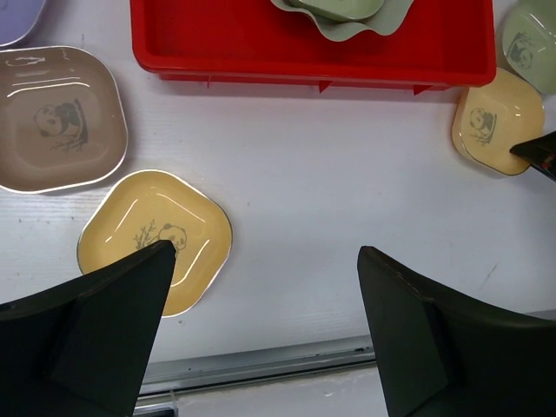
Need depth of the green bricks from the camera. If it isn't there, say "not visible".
not visible
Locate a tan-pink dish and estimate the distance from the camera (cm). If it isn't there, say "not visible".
(56, 117), 37.2 centimetres
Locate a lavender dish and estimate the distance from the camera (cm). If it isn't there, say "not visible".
(17, 17), 35.9 centimetres
